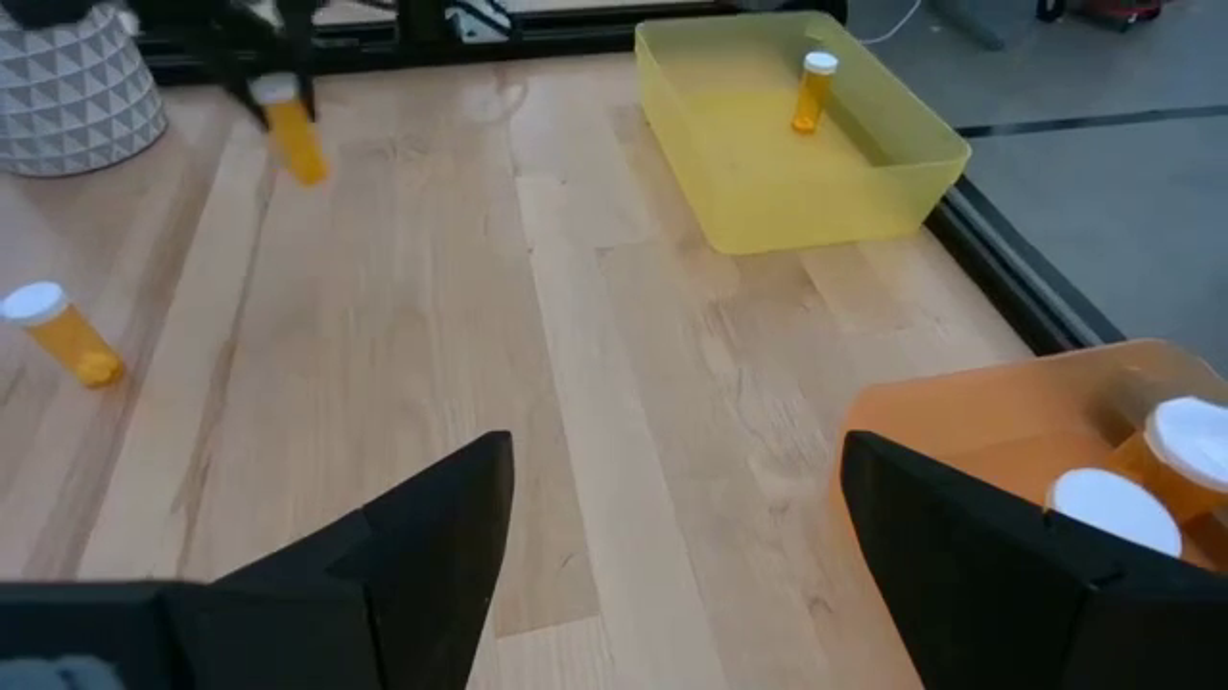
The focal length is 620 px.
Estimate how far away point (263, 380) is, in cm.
36.1
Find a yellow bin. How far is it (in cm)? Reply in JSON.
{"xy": [787, 190], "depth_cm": 40.5}
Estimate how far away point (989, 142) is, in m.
2.162
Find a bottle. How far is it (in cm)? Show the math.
Location: (35, 307)
Opposite edges: (48, 354), (81, 315)
Apparent size = √((81 − 48)² + (354 − 315)²) = 51 px
Actual size ≈ 2.6 cm
Depth = focal length × actual size / apparent size = 620 × 2.6 / 51 = 31.6 cm
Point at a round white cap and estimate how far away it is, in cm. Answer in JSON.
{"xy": [1186, 420], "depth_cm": 27.5}
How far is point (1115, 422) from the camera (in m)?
0.334
